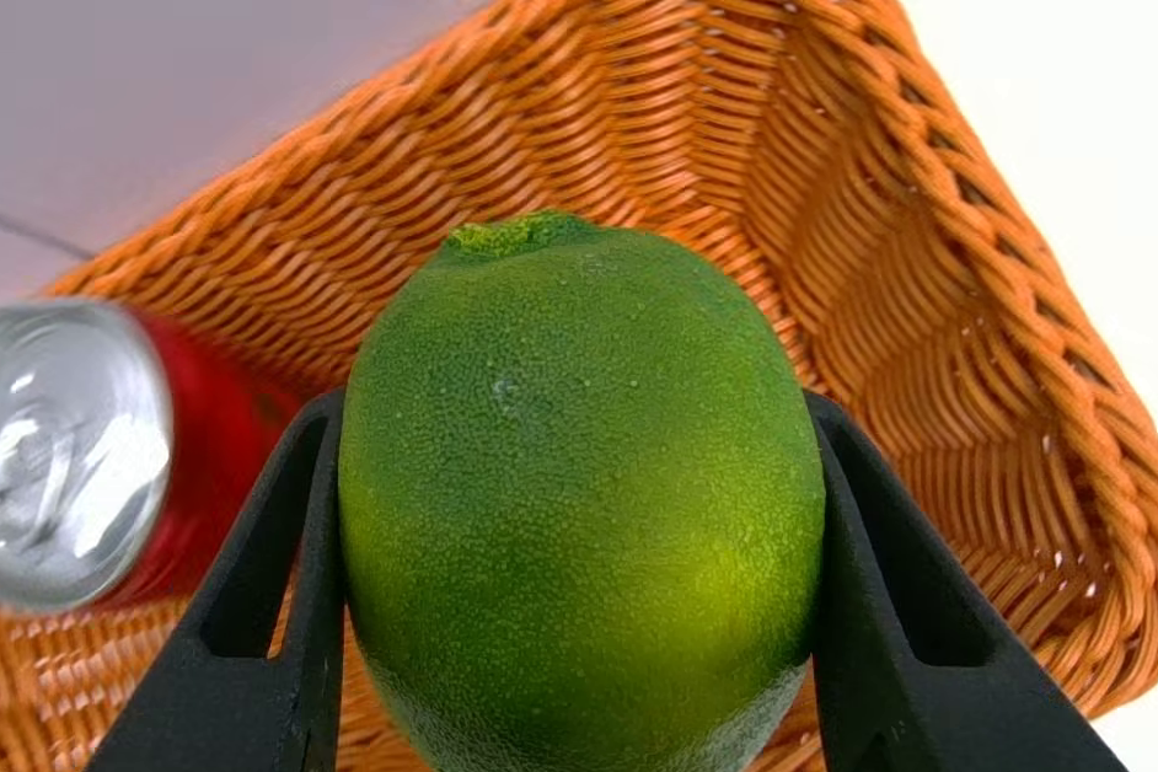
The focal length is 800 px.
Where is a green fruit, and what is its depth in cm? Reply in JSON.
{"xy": [583, 496], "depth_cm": 8.3}
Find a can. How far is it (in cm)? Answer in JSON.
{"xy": [97, 428], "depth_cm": 12.7}
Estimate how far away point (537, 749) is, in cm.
8.9
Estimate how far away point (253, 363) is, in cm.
26.7
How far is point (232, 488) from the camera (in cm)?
14.3
